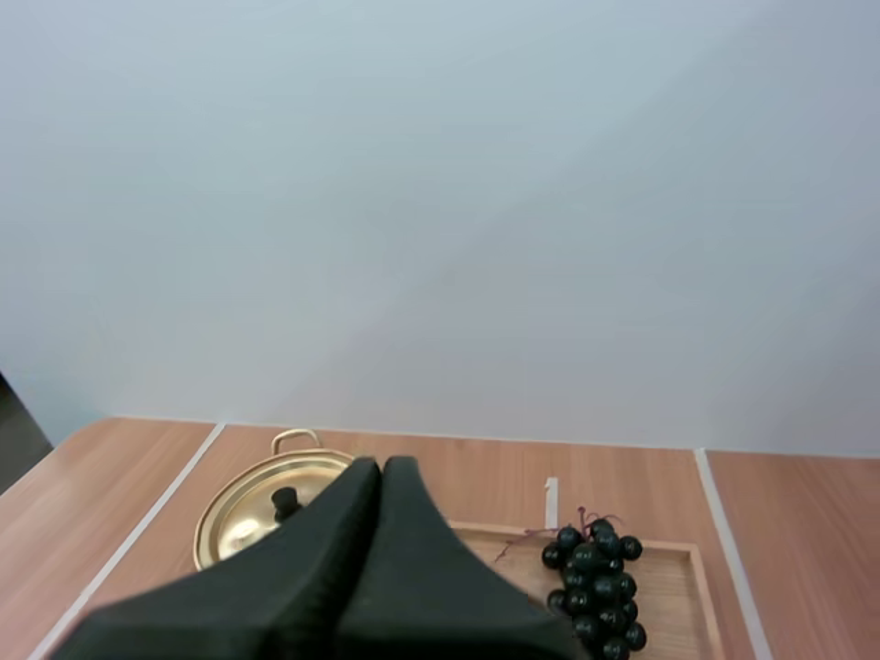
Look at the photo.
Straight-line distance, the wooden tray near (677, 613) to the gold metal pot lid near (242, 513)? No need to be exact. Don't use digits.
Thirty-nine centimetres.

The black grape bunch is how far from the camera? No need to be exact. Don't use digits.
Forty-one centimetres.

